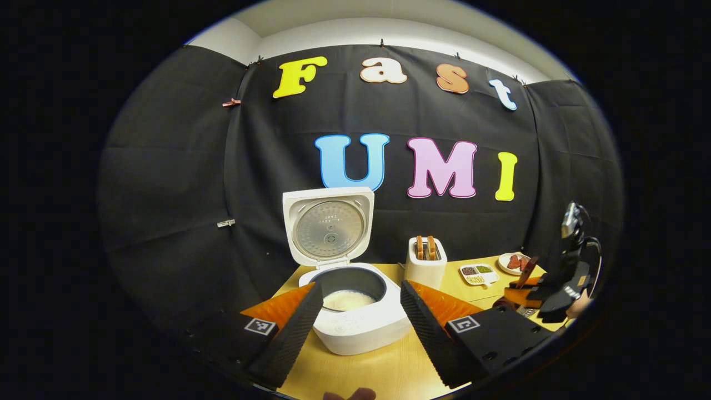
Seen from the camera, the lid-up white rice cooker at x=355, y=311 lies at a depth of 27.7 centimetres.
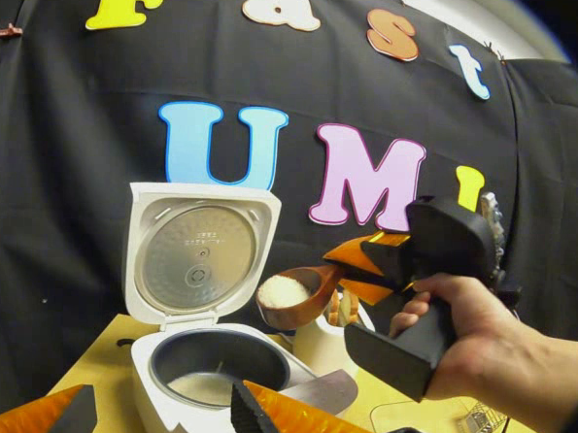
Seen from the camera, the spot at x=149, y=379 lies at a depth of 31.7 centimetres.
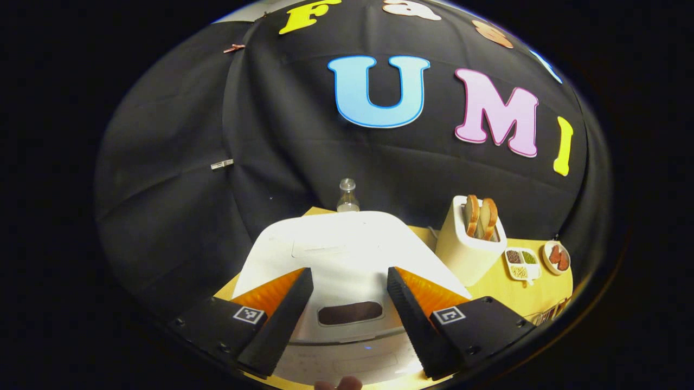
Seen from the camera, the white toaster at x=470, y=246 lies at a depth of 24.9 centimetres.
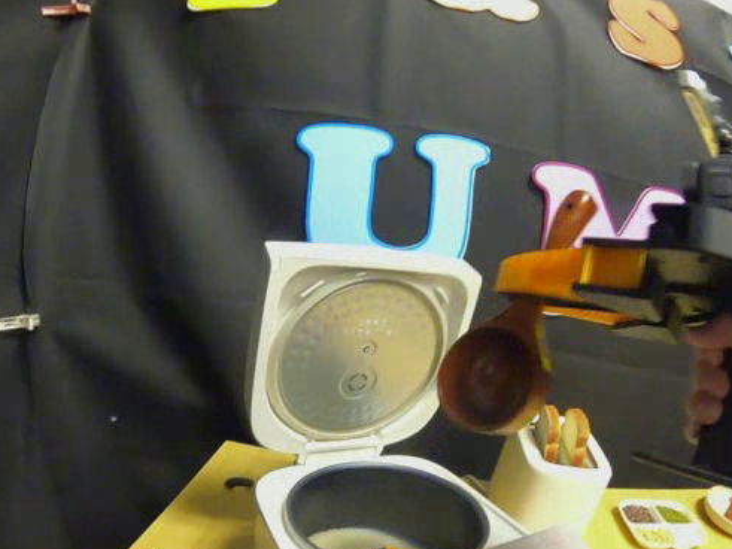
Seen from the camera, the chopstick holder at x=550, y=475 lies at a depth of 51.7 centimetres.
